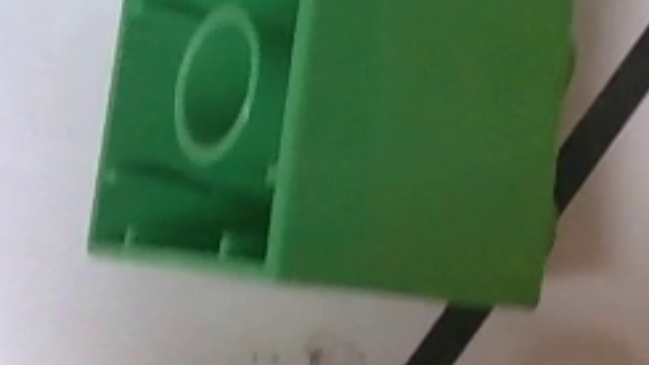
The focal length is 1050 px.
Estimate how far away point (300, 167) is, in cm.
7.5
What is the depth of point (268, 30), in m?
0.084
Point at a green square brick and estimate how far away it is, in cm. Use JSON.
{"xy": [327, 101], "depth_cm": 7.6}
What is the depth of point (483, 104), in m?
0.087
